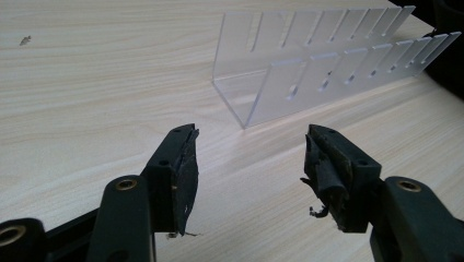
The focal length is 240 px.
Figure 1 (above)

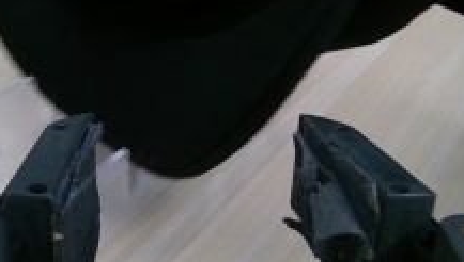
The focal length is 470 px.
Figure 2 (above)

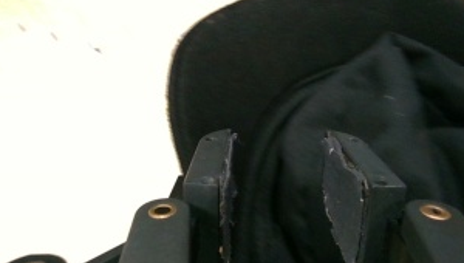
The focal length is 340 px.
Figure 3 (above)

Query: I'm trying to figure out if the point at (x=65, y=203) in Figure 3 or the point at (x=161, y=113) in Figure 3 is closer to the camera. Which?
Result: That would be the point at (x=65, y=203) in Figure 3.
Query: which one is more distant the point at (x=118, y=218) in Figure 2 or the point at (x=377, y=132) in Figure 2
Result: The point at (x=377, y=132) in Figure 2 sits farther back.
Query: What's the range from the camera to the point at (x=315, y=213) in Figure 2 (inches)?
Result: Depth: 3.7 in.
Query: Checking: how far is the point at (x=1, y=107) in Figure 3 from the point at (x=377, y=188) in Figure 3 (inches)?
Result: It comes to 11.6 in.
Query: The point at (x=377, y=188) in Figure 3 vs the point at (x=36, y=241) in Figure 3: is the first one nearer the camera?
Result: Yes.
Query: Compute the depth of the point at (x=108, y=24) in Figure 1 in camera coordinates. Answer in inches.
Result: Roughly 10.3 in.
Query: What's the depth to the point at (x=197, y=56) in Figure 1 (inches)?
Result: 10.2 in or so.
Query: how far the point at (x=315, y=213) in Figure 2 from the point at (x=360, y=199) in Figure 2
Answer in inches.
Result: roughly 0.5 in
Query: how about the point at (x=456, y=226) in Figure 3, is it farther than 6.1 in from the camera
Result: No.
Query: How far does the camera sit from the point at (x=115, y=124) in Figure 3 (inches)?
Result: The point at (x=115, y=124) in Figure 3 sits about 9.6 in away.
